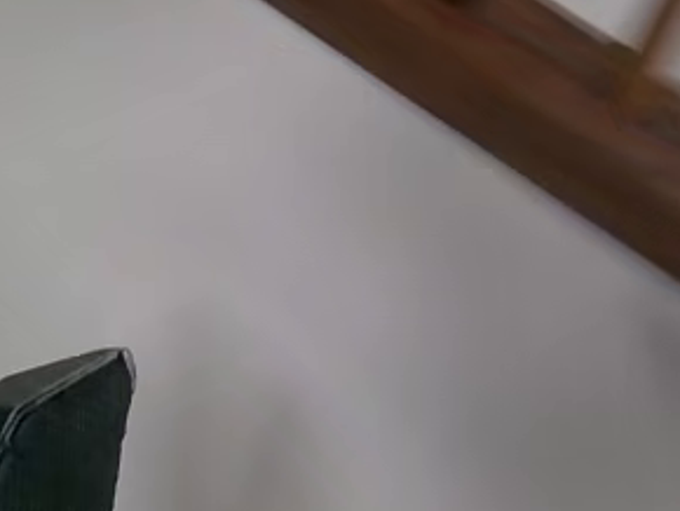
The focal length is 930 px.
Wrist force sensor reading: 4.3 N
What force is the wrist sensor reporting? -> The wrist sensor is reporting a force of 4.3 N.
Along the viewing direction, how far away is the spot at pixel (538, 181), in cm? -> 17.8
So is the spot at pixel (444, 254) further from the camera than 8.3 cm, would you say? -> yes
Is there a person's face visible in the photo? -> No, there is no face in view.
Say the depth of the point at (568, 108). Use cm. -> 16.6
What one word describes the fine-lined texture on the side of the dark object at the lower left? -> Ribbed
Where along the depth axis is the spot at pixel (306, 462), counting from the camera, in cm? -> 14.5
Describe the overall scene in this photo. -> Most of the view is a plain, pale grey-white surface with soft shadows. A brown, wood-like structure runs diagonally across the upper right corner and looks somewhat blurred. A dark, angular object with a paler edge pokes in at the lower left.
